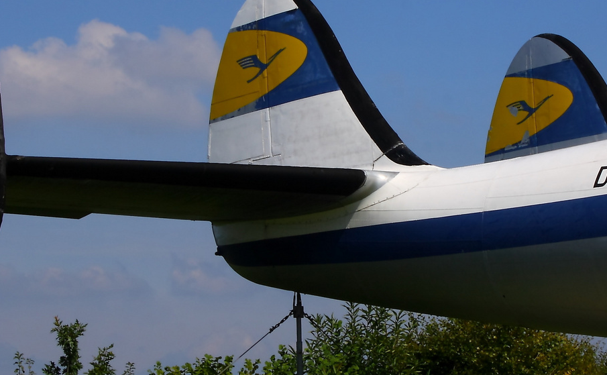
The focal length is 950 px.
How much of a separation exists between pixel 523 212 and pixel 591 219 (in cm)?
75

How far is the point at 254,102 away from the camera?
13132 millimetres

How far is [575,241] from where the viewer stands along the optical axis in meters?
9.07

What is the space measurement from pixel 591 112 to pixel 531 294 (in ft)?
19.3

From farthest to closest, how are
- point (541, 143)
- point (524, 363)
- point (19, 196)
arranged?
point (524, 363)
point (541, 143)
point (19, 196)

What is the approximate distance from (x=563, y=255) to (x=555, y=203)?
52cm

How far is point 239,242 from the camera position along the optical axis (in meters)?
11.8

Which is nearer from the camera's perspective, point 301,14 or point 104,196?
point 104,196

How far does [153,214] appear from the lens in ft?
33.8

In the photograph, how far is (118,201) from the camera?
971 centimetres

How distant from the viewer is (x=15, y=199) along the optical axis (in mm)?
9395

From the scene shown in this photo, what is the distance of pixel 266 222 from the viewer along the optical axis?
1152 cm

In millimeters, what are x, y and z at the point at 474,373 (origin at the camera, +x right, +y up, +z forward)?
(5135, -5566, 28557)

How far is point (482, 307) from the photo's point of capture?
33.2 ft

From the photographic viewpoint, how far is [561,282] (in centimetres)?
928

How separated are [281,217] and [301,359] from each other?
2.94m

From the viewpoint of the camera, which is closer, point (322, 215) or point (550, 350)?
point (322, 215)

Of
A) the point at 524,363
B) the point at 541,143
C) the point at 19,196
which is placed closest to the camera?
the point at 19,196

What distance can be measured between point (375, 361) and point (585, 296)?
20505mm

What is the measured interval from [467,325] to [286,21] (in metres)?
18.0

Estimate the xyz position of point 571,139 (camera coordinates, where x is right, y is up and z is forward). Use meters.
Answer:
(4.15, 0.74, 14.63)

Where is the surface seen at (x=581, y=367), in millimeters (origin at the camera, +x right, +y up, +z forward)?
(9818, -6372, 33534)

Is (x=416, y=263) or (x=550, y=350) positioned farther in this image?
(x=550, y=350)
